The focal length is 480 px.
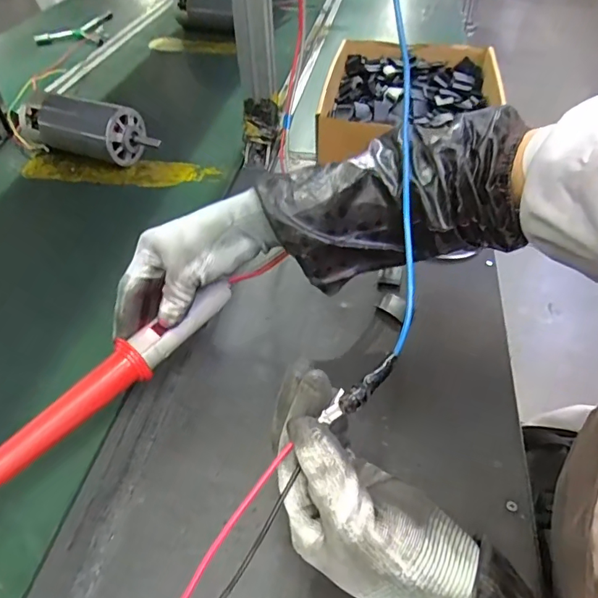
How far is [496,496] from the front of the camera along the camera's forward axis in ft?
1.20

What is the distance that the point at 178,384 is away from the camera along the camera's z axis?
0.43m

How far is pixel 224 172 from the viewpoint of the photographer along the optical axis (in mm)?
678

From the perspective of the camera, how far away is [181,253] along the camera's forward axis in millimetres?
371

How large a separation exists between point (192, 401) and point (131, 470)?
7.4 cm

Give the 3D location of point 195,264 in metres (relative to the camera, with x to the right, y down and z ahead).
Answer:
(-0.080, -0.027, 0.371)

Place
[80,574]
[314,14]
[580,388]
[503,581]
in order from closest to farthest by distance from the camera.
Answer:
[503,581], [80,574], [314,14], [580,388]

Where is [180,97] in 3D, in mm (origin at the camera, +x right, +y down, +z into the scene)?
(-228, -387, 921)

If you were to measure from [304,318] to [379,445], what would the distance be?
148mm

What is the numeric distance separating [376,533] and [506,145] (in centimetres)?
28.9

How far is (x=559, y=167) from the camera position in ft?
0.99

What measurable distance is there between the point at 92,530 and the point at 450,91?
747 mm

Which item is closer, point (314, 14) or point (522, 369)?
point (314, 14)

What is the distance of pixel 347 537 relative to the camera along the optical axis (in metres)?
0.23

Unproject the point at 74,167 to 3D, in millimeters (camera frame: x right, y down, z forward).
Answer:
(-336, -197, 717)

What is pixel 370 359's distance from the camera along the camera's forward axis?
0.46 metres

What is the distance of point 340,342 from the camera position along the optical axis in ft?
1.52

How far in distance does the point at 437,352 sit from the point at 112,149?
1.733 feet

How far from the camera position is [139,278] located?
39.4 cm

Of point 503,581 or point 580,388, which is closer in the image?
point 503,581

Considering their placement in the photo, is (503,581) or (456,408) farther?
(456,408)

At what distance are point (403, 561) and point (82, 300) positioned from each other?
0.43 m

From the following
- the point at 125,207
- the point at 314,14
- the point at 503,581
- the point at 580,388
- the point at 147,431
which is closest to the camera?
the point at 503,581
